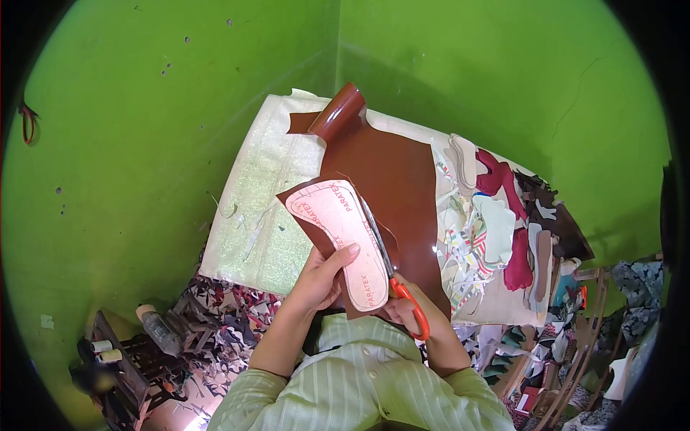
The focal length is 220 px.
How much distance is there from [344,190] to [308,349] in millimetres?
308

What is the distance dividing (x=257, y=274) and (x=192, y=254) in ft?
2.644

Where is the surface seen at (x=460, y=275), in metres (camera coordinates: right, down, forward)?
(0.338, 0.163, 0.534)

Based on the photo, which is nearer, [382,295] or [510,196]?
[382,295]

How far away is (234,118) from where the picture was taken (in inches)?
30.35

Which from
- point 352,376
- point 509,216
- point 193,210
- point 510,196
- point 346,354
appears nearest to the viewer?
point 352,376

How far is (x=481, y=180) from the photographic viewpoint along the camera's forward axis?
24.22 inches

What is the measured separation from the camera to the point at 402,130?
0.642m

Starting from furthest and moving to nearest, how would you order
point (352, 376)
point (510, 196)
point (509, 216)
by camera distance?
point (510, 196) > point (509, 216) > point (352, 376)

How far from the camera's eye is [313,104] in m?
0.663

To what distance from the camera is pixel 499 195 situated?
0.612m

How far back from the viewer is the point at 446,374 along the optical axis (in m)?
0.291

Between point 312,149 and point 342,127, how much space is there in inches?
5.10

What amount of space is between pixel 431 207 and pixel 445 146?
25.1 cm

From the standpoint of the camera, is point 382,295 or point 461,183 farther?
point 461,183

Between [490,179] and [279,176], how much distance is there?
67.2cm

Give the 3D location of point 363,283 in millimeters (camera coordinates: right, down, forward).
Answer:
(28, 78, 249)

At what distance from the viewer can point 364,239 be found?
0.840 feet

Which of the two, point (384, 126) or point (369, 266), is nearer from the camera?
point (369, 266)

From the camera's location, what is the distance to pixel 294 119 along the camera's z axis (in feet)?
2.098

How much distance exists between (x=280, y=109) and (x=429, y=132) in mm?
491

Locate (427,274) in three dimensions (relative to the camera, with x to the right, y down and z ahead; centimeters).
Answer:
(21.8, 14.3, 50.0)

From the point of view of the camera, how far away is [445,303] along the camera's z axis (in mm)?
470
